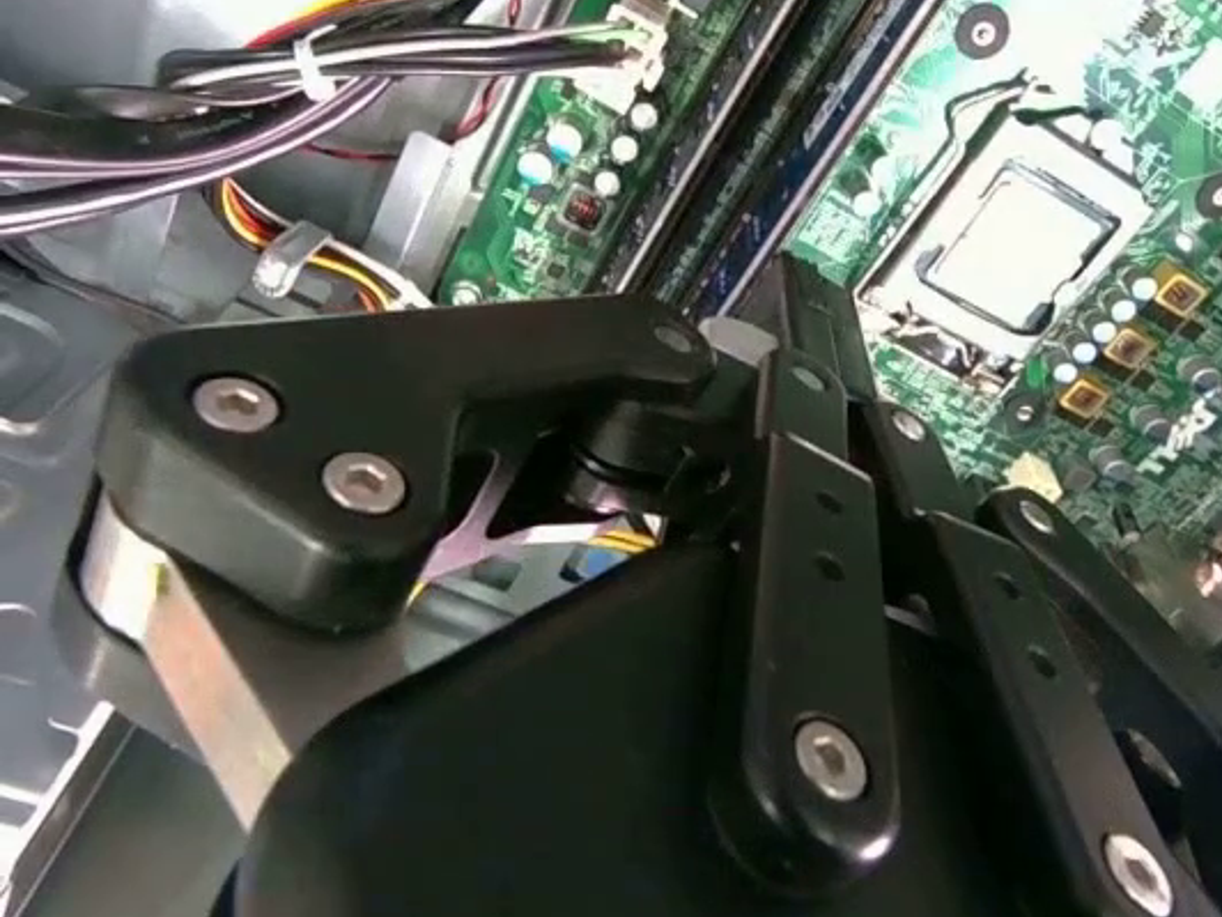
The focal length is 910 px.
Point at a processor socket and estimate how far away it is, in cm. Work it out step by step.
Pixel: (1007, 240)
Opposite edges: (926, 330), (1086, 150)
Apparent span = √((1086 - 926)² + (330 - 150)²) = 241 px
Actual span ≈ 5.8 cm
Depth = focal length · actual span / apparent span = 910 · 5.8 / 241 = 21.9 cm
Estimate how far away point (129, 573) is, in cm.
7.4
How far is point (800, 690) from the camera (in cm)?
6.9
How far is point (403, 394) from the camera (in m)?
0.085
